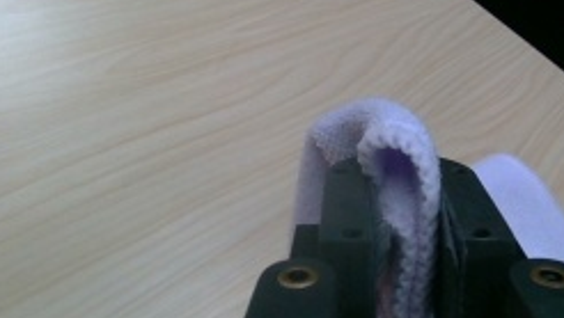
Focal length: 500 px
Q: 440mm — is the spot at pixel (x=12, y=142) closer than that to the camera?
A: yes
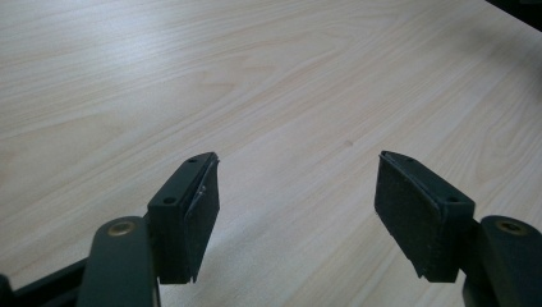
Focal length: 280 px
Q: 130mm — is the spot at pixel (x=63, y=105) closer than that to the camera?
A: no
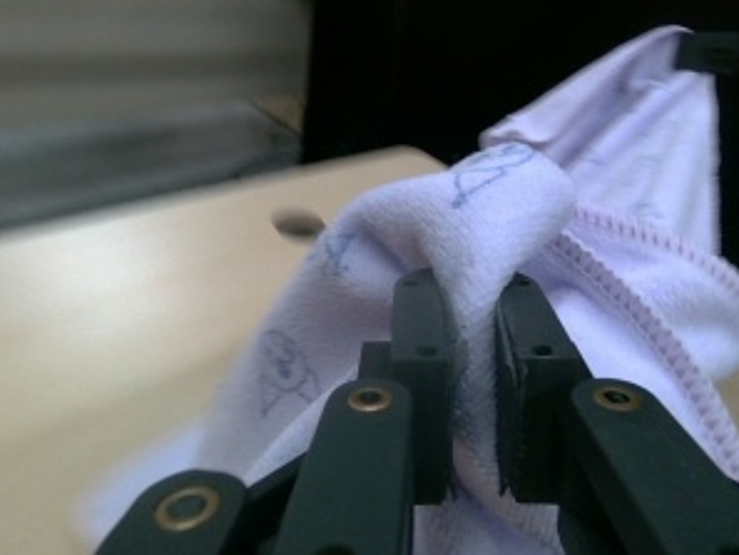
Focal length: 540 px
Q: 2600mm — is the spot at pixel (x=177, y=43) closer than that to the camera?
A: yes
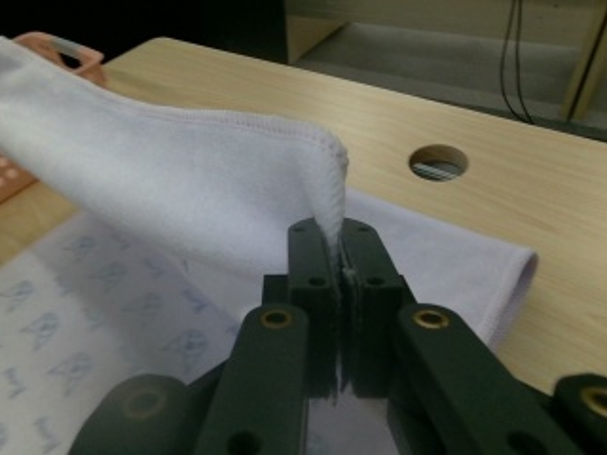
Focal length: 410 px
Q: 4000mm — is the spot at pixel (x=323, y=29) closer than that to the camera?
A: yes
